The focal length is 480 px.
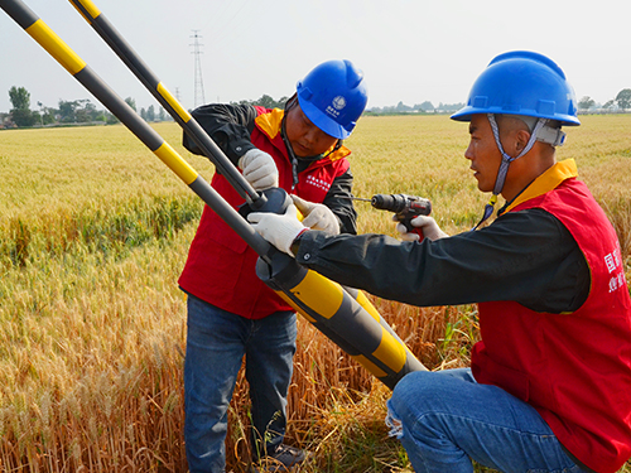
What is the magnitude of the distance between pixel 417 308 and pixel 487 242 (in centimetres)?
231

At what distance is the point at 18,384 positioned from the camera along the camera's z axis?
9.39 ft

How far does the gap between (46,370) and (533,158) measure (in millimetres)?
2851

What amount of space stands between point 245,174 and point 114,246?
18.5 ft

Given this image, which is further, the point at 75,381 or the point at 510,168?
the point at 75,381

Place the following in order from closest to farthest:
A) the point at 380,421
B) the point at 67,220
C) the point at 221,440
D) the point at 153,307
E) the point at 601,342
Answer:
the point at 601,342, the point at 221,440, the point at 380,421, the point at 153,307, the point at 67,220

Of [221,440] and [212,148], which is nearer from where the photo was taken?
[212,148]

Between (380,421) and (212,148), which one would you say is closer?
(212,148)

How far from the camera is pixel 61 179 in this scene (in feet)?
39.8

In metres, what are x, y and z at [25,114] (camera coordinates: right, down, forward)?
(-39.76, -16.81, 65.50)

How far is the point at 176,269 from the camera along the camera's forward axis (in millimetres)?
5145

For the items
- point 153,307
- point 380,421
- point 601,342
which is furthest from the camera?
point 153,307

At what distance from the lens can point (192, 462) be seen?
237 centimetres

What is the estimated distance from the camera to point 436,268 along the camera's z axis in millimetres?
1616

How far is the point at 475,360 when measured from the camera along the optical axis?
6.97ft

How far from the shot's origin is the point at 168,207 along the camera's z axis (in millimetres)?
8477

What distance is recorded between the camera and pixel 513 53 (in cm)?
216

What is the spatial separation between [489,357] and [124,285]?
3.79 metres

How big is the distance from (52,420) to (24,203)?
704 centimetres

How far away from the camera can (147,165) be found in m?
15.2

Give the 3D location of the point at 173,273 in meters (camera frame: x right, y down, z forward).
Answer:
(-1.48, 0.38, 4.99)

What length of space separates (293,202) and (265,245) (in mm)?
524

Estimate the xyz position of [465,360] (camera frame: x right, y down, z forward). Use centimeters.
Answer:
(117, 97, 374)
